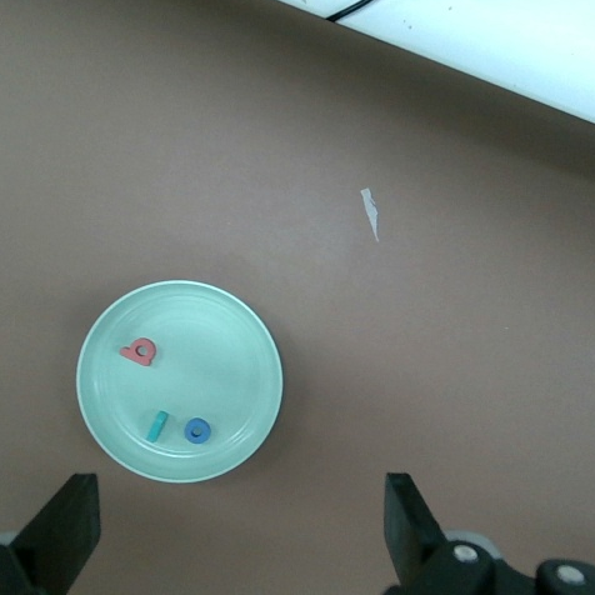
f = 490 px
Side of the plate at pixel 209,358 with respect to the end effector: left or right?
Left

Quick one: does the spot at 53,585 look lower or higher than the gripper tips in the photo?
Lower

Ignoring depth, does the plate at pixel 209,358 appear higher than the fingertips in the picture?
Yes

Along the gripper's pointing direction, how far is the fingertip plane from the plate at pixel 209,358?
32.3 cm

